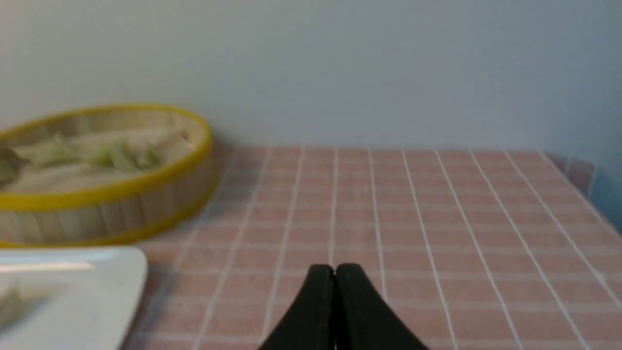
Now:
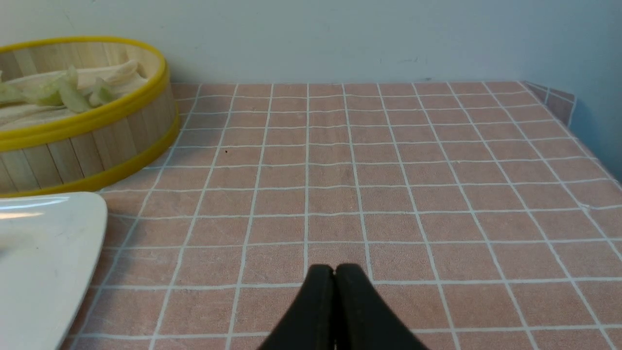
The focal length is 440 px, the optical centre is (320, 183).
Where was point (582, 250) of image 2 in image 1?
[600, 319]
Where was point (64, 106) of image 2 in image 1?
[114, 166]
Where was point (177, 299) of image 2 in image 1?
[205, 347]
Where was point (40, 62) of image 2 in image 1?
[94, 125]
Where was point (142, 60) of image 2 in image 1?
[187, 127]
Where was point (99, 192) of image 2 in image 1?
[139, 246]
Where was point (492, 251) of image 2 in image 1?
[508, 315]
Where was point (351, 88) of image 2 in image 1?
[376, 153]
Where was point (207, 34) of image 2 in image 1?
[245, 103]
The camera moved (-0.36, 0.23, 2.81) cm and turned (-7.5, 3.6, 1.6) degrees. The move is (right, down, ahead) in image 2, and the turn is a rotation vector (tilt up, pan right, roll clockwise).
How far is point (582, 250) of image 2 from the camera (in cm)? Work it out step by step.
Match in image 1: (600, 319)
Lens distortion: small
Corrected for the turn = (600, 319) rotated by (7.5, -3.6, -1.6) degrees = (558, 247)
Shift in x = 558 − 582 = -24 px
Pixels from centre = 558 − 320 = 238 px
Depth = (focal length × move right − pixels from centre × move ahead) ÷ shift = (440 × (-0.36) − 238 × 2.81) ÷ (-24) = (-158.4 − 668.78) ÷ (-24) = -827.18 ÷ (-24) = 34.5 cm
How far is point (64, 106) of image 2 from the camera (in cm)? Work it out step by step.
Match in image 1: (114, 166)
Lens distortion: small
Corrected for the turn = (114, 166) rotated by (7.5, -3.6, -1.6) degrees = (75, 113)
Shift in x = 75 − 64 = 11 px
Pixels from centre = 75 − 320 = -245 px
Depth = (focal length × move right − pixels from centre × move ahead) ÷ shift = (440 × (-0.36) − (-245) × 2.81) ÷ 11 = (-158.4 − (-688.45)) ÷ 11 = 530.05 ÷ 11 = 48.2 cm
